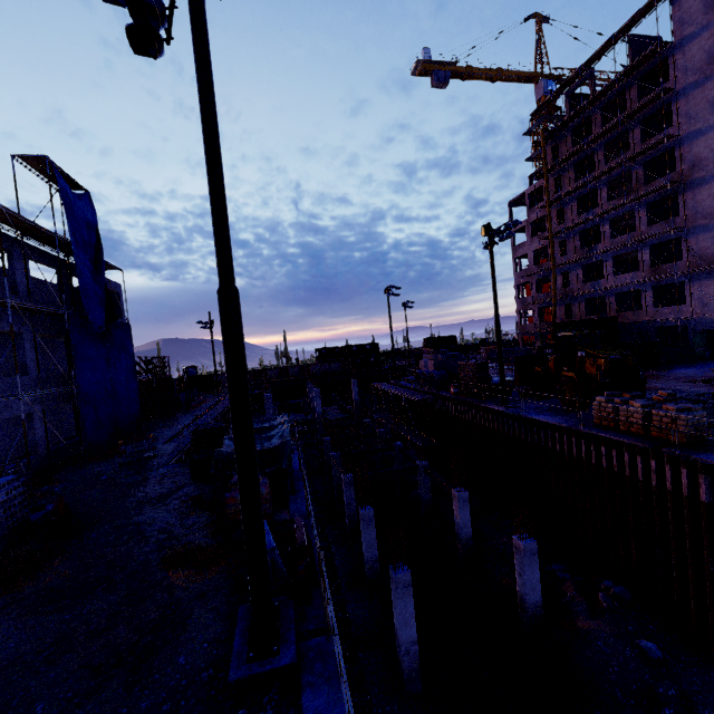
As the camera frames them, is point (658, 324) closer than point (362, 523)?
No

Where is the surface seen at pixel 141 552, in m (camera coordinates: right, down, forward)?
(-5.53, 5.02, 9.15)

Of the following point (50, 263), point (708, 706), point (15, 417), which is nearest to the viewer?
point (708, 706)

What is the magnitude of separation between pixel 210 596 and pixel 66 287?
22851 millimetres

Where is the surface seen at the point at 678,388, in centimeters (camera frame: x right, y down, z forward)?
(1983, 196, 2200)

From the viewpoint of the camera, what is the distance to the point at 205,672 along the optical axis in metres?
5.29

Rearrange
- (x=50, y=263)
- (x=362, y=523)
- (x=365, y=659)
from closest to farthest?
(x=365, y=659)
(x=362, y=523)
(x=50, y=263)

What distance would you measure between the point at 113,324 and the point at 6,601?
19.6m

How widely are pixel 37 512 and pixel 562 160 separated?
54.7 m

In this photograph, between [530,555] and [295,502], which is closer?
[295,502]

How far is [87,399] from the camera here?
19578mm

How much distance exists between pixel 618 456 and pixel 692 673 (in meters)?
6.51

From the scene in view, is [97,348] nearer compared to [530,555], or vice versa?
[530,555]

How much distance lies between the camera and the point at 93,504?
12703 millimetres

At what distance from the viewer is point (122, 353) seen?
24484 millimetres

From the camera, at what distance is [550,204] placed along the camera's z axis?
43.9 metres

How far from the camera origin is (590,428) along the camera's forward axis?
51.7 feet

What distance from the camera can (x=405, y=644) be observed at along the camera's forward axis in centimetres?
1227

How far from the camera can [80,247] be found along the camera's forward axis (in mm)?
19969

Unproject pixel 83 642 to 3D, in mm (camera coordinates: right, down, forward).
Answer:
(-4855, 5053, 6328)

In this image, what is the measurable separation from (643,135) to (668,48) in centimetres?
659

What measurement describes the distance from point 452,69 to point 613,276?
42723mm

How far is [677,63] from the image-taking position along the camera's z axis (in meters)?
31.1
